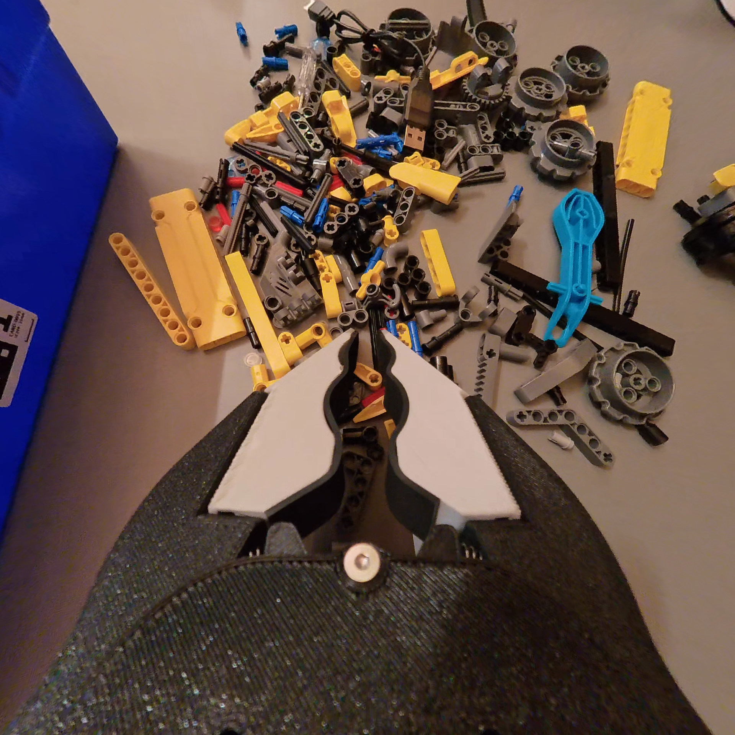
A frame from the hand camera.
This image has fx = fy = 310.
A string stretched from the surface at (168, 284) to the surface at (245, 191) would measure 2.5 inches.
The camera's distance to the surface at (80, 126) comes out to 5.8 inches.
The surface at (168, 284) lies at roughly 6.3 inches from the camera.
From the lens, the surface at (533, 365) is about 6.3 inches away.
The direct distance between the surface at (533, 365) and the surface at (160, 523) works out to 6.5 inches.
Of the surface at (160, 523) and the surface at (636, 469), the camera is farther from the surface at (636, 469).
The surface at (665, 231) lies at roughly 7.4 inches from the camera.
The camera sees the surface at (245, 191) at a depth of 6.5 inches.
